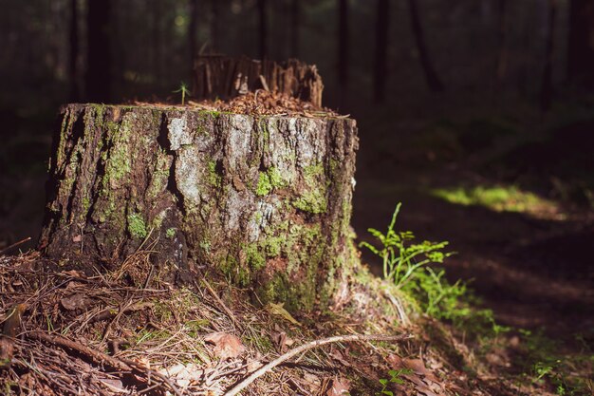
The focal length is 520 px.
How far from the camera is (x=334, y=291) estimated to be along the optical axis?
3.10 metres

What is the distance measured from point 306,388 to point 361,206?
632 centimetres

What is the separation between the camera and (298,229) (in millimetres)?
2885

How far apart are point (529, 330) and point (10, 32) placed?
50281 millimetres

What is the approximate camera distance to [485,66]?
96.0ft

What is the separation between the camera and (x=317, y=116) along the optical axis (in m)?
3.01

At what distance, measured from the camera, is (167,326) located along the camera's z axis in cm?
246

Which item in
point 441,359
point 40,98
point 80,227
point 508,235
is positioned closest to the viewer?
point 80,227

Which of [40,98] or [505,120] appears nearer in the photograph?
[505,120]

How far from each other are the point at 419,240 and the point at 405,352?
3.73 m

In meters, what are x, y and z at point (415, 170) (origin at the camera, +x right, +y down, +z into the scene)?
(2.68, -0.62, 11.84)

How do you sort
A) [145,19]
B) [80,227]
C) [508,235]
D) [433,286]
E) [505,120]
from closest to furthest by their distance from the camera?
[80,227] < [433,286] < [508,235] < [505,120] < [145,19]

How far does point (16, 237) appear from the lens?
17.2 feet

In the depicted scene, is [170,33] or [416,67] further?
[170,33]

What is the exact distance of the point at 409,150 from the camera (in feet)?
40.5

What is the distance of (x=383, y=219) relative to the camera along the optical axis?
25.6 ft

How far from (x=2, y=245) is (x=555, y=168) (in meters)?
9.55

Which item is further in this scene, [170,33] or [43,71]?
[170,33]

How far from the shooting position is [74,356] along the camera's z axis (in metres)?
2.21

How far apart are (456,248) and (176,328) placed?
16.6ft

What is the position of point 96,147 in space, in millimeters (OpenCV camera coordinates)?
(-1019, -255, 2650)

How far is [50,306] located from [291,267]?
48.2 inches

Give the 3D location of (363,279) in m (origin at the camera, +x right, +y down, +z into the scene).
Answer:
(0.43, 0.52, 3.34)
